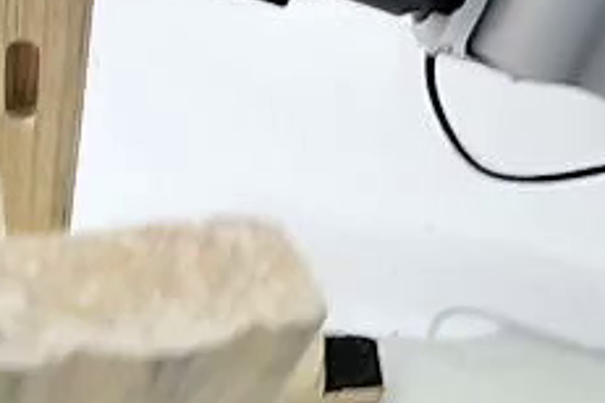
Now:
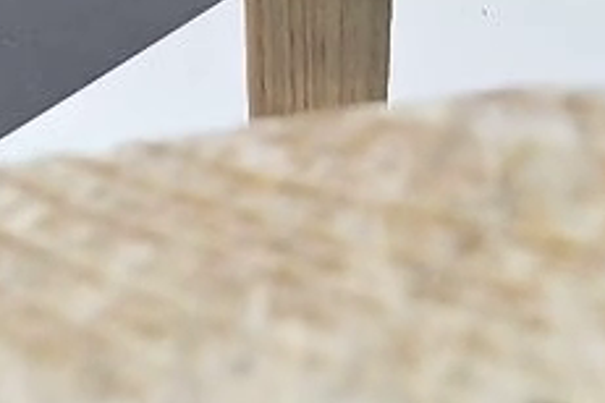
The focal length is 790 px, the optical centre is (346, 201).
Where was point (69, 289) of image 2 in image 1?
moved
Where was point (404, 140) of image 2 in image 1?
moved
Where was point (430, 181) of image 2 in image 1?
moved
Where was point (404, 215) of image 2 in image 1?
moved
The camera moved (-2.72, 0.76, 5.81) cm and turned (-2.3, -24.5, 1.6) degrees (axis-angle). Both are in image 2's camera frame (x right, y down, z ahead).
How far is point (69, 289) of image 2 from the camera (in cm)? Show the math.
Same point in image 1: it moved, so can't triangulate
Depth by eye ≈ 4.8 cm
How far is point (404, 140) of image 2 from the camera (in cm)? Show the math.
Same point in image 1: it moved, so can't triangulate
Depth by eye ≈ 5.3 cm
